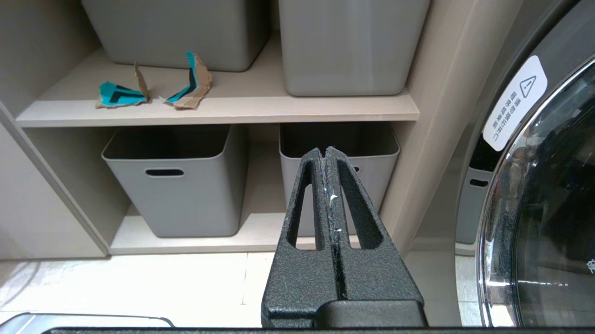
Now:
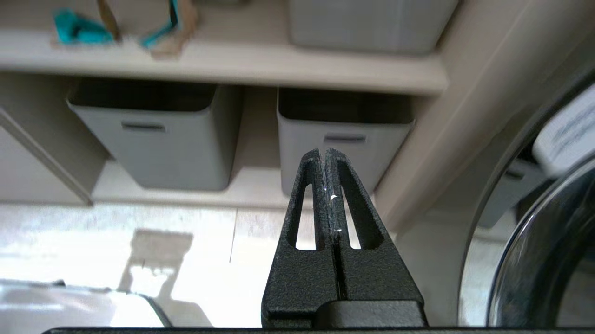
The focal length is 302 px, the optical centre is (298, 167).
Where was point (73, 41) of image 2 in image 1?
[113, 103]
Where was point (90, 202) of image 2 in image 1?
[108, 254]
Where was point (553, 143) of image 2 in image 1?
[495, 132]
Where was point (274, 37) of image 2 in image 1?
[273, 90]
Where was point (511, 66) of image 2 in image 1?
[461, 89]
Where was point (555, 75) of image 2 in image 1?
[487, 86]
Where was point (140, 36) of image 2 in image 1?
[166, 96]
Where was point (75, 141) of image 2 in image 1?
[100, 195]
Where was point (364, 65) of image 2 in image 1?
[348, 104]
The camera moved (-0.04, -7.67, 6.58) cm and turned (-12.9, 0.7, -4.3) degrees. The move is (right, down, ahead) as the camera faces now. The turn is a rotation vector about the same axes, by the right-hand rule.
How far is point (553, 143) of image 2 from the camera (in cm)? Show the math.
Match in image 1: (495, 132)
Lens distortion: too large to triangulate
Estimated depth ≈ 26.2 cm
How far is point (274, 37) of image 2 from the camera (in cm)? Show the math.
Match in image 1: (273, 90)
Lens distortion: small
With the camera's turn undone = (273, 90) rotated by (12.9, -0.7, 4.3) degrees = (276, 10)
Disparity in y = 10 - 37 = -27 px
Pixels from centre = 10 - 167 = -157 px
Depth = (focal length * move down - pixels from centre * move ahead) / disparity = (302 * (-7.67) - (-157) * 6.58) / (-27) = (-2316.34 - (-1033.06)) / (-27) = -1283.28 / (-27) = 47.5 cm
